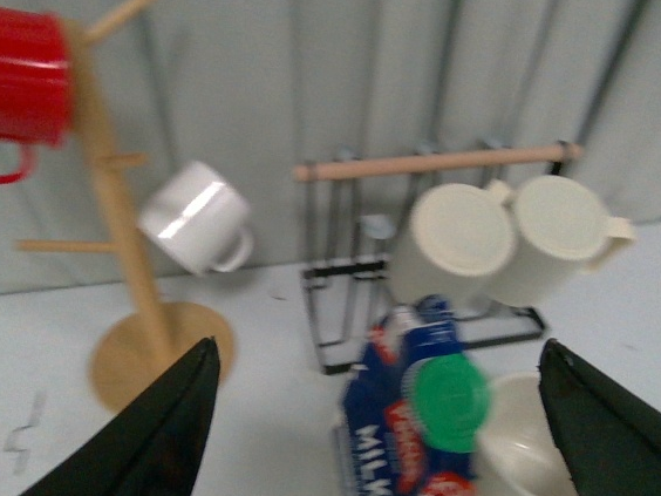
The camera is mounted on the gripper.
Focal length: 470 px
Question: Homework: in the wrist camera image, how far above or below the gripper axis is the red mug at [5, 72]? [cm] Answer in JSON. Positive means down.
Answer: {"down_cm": -3.1}

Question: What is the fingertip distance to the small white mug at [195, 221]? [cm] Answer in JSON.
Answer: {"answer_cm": 26.2}

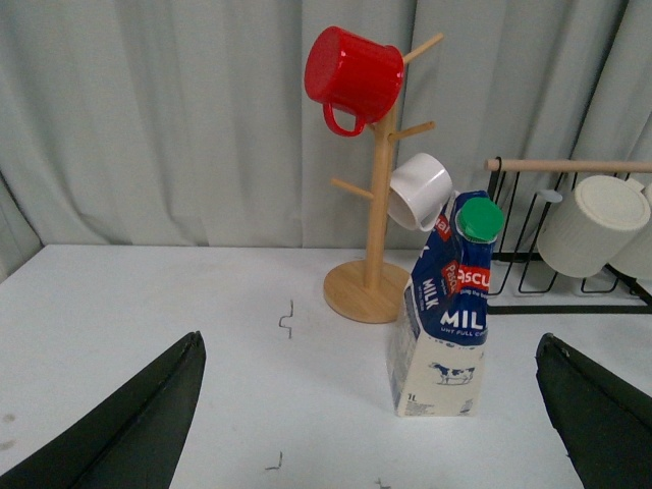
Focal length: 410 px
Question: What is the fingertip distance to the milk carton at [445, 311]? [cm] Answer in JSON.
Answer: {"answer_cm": 21.2}

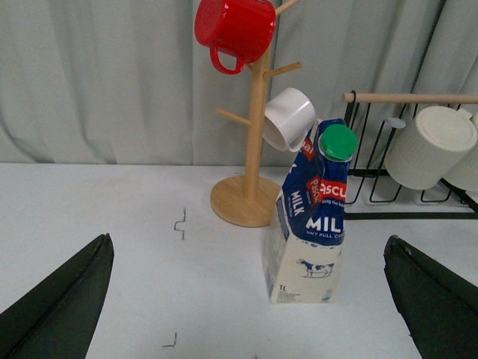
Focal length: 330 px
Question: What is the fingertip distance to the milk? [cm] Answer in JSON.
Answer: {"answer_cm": 21.5}

